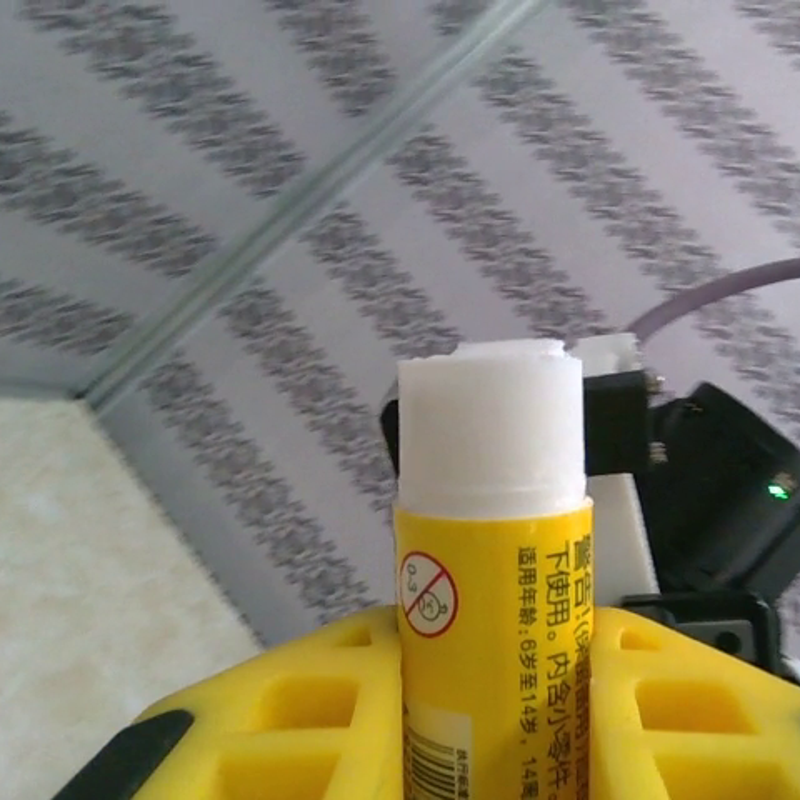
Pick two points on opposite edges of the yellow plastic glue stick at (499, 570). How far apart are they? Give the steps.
Physical size ≈ 2.3 cm
Opposite edges: (397, 570), (590, 570)
Size in pixels = 590 - 397 = 193 px
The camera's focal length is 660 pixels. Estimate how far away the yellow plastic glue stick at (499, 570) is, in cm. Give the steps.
Depth = focal length * physical size / size in pixels = 660 * 2.3 / 193 = 7.9 cm
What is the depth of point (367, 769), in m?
0.058
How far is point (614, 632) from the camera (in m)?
0.084
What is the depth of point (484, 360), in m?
0.072
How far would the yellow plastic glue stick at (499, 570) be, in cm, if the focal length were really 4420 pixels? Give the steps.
Depth = focal length * physical size / size in pixels = 4420 * 2.3 / 193 = 52.7 cm
